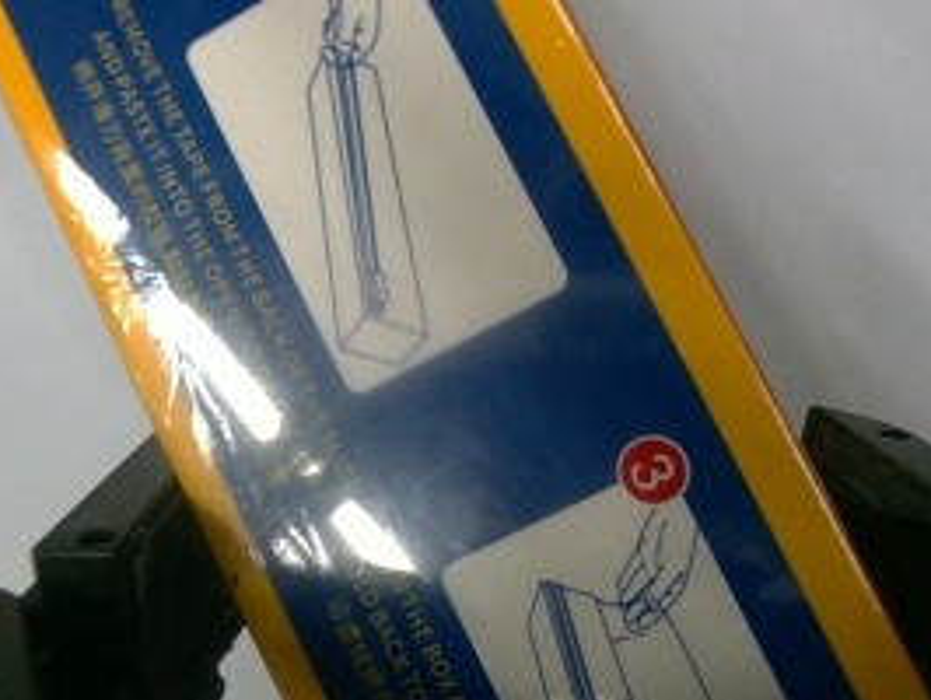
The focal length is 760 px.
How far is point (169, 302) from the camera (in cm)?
7.6
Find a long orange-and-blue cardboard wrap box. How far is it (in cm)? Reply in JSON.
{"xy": [586, 656], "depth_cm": 7.2}
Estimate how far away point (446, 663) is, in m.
0.07
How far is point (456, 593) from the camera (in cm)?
7.4
